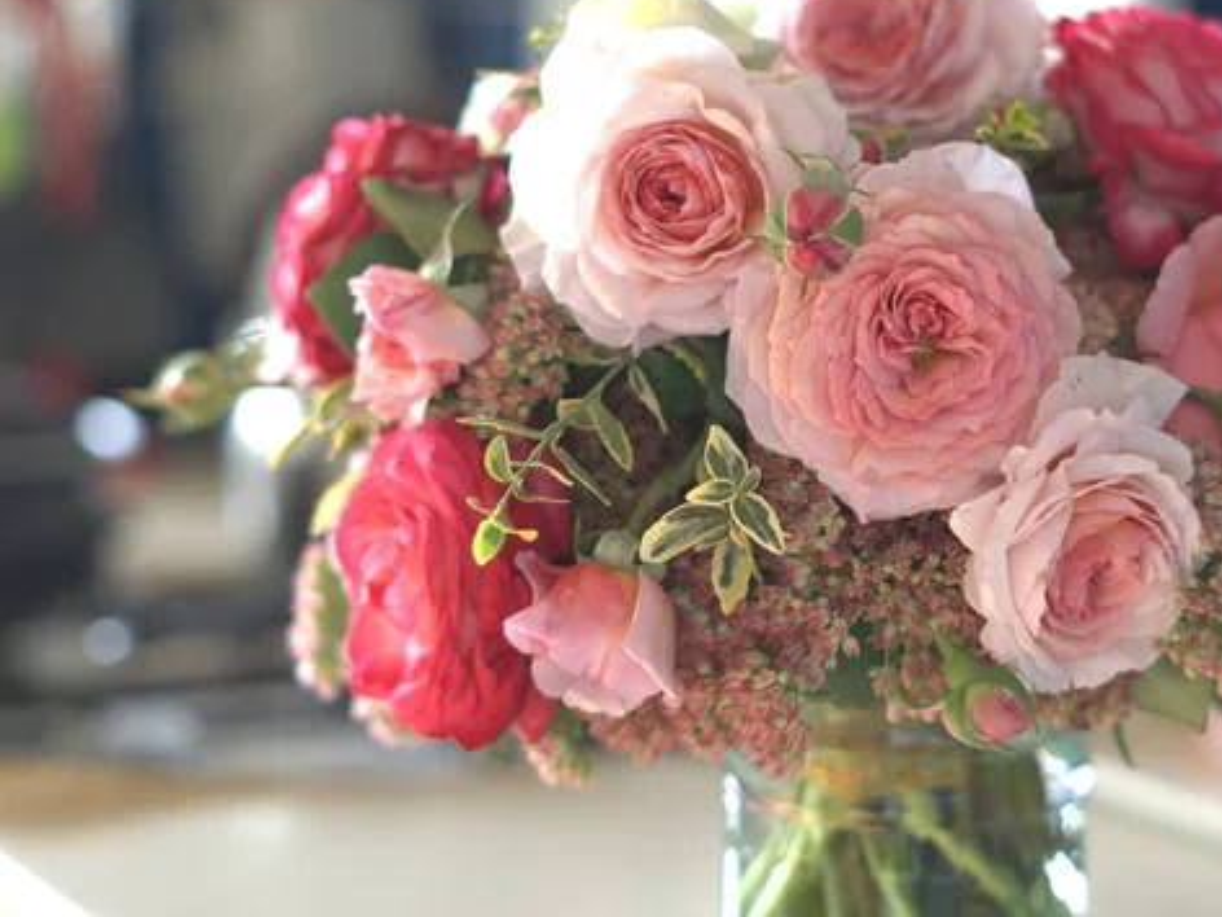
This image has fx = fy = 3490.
Query: Camera-to-red rose seen at (438, 589) range in metres? Number only.
Result: 0.894
Query: Camera-to-point (757, 161) range in metres? Number only.
Result: 0.872
Query: Camera-to-pale pink rose seen at (910, 338) range in metres? Number only.
Result: 0.867
Query: Camera-to-leafy sprig seen at (721, 519) range in metres? Number only.
Result: 0.883
Query: Camera-to-point (656, 1) range in metres? Number only.
Result: 0.925
Query: Camera-to-pink rose bud seen at (596, 635) range in metres? Number only.
Result: 0.890
